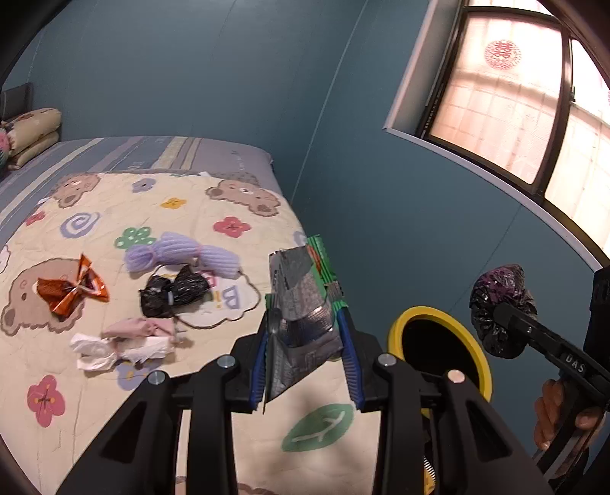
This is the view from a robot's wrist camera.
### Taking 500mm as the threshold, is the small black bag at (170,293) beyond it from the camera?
nope

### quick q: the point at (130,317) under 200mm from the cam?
nope

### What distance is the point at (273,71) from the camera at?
1191mm

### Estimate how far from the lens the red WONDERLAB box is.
not in frame

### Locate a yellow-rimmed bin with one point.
(404,324)

